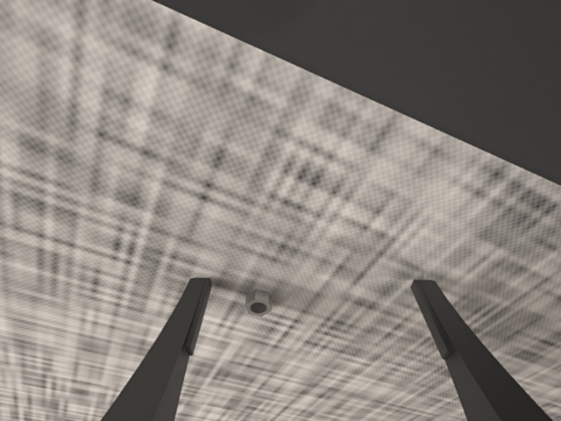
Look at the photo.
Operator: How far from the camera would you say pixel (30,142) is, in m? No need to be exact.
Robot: 0.08 metres.
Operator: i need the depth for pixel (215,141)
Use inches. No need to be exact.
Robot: 3 inches.
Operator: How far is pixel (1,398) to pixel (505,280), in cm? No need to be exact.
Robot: 27 centimetres.
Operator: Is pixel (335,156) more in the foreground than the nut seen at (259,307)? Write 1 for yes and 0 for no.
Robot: 1
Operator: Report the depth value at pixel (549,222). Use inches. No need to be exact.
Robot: 4 inches.
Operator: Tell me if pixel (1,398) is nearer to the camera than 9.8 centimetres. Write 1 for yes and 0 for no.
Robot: 0
